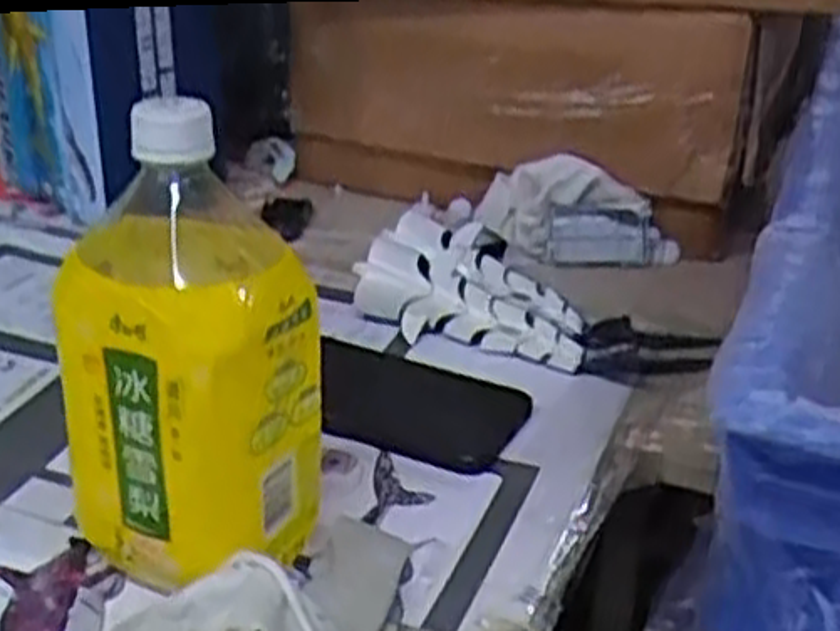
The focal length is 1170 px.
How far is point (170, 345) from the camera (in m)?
0.434
